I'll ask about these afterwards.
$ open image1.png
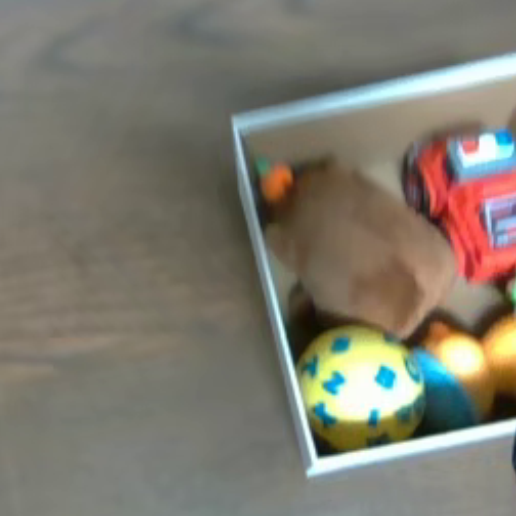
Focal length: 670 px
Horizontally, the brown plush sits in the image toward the right.
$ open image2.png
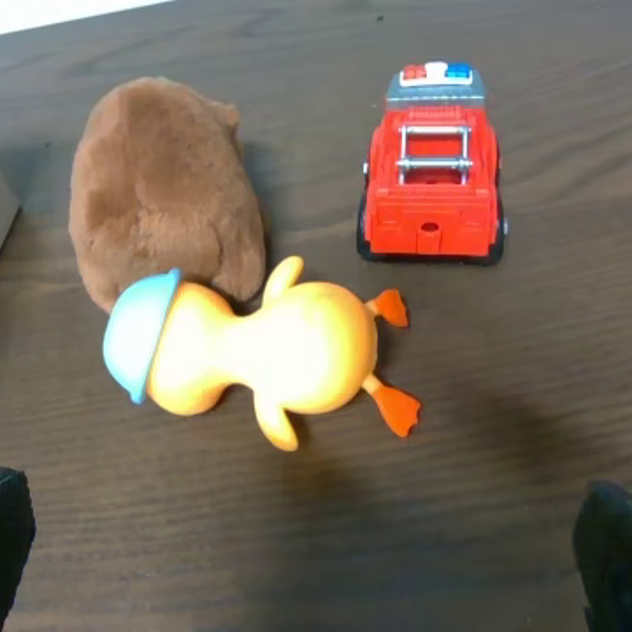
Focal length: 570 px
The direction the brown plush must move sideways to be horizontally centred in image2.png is right.
